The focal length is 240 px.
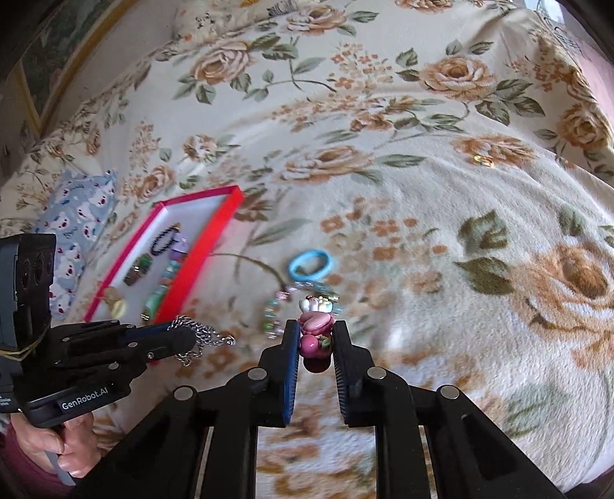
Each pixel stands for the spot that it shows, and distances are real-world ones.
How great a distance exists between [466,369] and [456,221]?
14.4 cm

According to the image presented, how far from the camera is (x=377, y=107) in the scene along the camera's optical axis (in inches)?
17.93

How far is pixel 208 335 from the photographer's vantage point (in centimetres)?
17.0

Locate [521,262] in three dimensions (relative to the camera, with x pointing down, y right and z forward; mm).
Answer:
(7, 182, 147)

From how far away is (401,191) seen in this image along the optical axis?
0.261 m

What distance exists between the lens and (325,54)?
17.34 inches

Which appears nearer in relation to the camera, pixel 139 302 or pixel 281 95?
pixel 139 302

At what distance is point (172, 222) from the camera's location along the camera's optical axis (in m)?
0.414

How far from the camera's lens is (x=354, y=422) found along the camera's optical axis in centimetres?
6.4

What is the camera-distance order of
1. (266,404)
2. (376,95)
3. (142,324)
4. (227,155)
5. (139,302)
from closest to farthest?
(266,404) < (142,324) < (139,302) < (376,95) < (227,155)

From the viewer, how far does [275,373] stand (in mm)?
80

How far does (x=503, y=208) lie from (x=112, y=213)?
1015mm

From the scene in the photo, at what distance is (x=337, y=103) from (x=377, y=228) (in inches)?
16.52

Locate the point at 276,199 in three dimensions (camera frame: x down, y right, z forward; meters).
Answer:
(-0.072, -0.044, 0.344)

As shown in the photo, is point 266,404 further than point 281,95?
No

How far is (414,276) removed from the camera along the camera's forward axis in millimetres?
181

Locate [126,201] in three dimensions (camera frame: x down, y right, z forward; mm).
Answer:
(-171, -600, 637)

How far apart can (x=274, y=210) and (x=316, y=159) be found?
0.125 m

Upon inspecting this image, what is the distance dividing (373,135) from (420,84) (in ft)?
0.737

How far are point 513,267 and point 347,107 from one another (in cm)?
48.3

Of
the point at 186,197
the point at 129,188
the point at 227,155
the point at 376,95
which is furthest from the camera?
the point at 129,188

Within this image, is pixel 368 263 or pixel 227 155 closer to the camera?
pixel 368 263

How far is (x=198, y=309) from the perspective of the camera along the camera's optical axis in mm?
241
